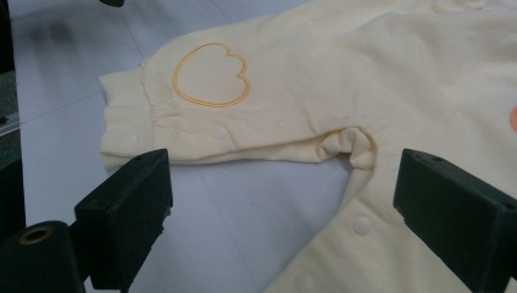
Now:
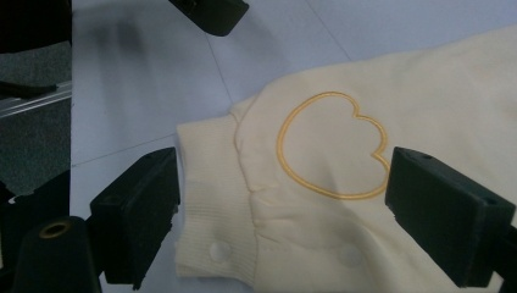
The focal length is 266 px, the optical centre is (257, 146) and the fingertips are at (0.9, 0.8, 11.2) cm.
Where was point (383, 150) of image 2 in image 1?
[244, 72]
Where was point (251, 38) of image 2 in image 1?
[161, 22]
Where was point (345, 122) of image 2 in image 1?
[219, 60]
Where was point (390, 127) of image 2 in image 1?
[250, 59]
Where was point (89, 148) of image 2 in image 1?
[34, 110]
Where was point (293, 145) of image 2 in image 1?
[184, 79]
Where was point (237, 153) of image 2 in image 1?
[143, 86]
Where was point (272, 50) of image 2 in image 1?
[177, 28]
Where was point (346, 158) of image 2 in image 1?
[220, 81]
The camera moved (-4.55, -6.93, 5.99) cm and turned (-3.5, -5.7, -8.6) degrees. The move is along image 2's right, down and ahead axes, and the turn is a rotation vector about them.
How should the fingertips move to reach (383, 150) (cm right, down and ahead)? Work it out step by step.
In image 1: (244, 72)
Lens distortion: small
Corrected for the turn = (244, 72) rotated by (3.5, 5.7, 8.6) degrees = (283, 55)
Shift in x = 283 − 383 = -100 px
Pixels from centre = 283 − 257 = 26 px
Depth = (focal length × move right − pixels from centre × move ahead) / shift = (266 × (-4.55) − 26 × 5.99) / (-100) = (-1210.3 − 155.74) / (-100) = -1366.04 / (-100) = 13.7 cm
Right of the camera = (x − centre x) × depth / focal length = (383 − 257) × 13.7 / 266 = 6.5 cm
Down from the camera = (y − centre y) × depth / focal length = (150 − 146) × 13.7 / 266 = 0.2 cm
Offset = (right, down, depth) − fingertips = (6.5, 0.2, 13.7) − (0.9, 0.8, 11.2) = (5.6, -0.6, 2.5) cm
Is that point where the fingertips would close? no
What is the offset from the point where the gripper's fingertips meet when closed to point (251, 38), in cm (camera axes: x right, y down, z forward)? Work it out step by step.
In image 1: (161, 22)
Lens distortion: small
Corrected for the turn = (161, 22) rotated by (3.5, 5.7, 8.6) degrees = (208, -6)
Shift in y = -6 − 38 = -44 px
Pixels from centre = -6 − 146 = -152 px
Depth = (focal length × move down − pixels from centre × move ahead) / shift = (266 × (-6.93) − (-152) × 5.99) / (-44) = (-1843.38 − (-910.48)) / (-44) = -932.9 / (-44) = 21.2 cm
Right of the camera ≈ -0.4 cm
Down from the camera ≈ -8.7 cm
Offset = (right, down, depth) − fingertips = (-0.4, -8.7, 21.2) − (0.9, 0.8, 11.2) = (-1.3, -9.5, 10.0) cm
Is that point where the fingertips would close? no
